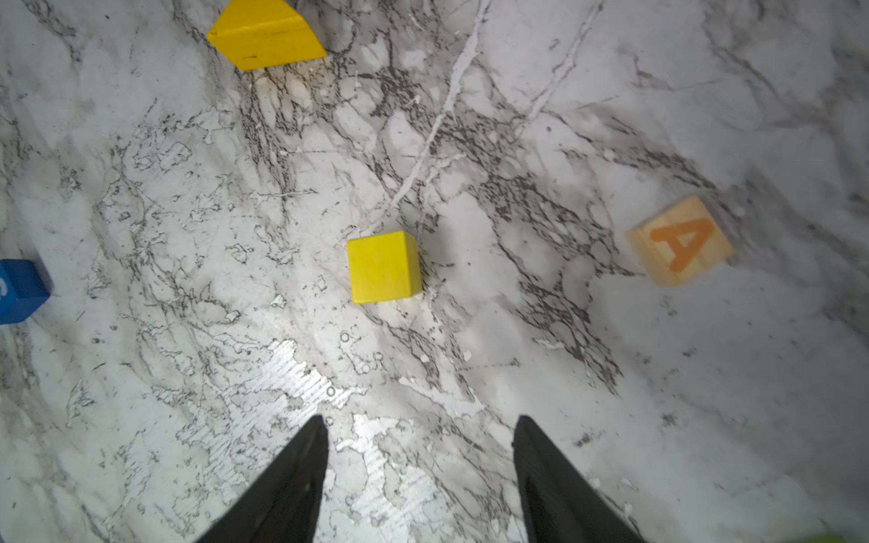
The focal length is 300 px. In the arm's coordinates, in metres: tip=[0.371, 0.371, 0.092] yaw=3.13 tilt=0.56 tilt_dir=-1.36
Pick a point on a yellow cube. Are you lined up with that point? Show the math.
Yellow cube: at (384, 259)
Where the gripper would land: (438, 369)
Offset right in the picture ≈ -0.023 m
Offset up in the picture ≈ 0.056 m
Picture right, in the arm's axes = (cos(yaw), sin(yaw)) = (cos(3.13), sin(3.13)) = (-1.000, 0.012)
Picture up, in the arm's axes = (-sin(yaw), cos(yaw)) = (-0.012, -1.000)
Move = offset right × picture right + offset up × picture up = -0.023 × (-1.000, 0.012) + 0.056 × (-0.012, -1.000) = (0.022, -0.056) m
Target = tip + move = (0.371, 0.371) + (0.022, -0.056) = (0.393, 0.315) m
Distance to move = √(0.022² + (-0.056)²) = 0.060 m
Lined up (within 0.02 m)? 0.060 ≥ 0.02, so no
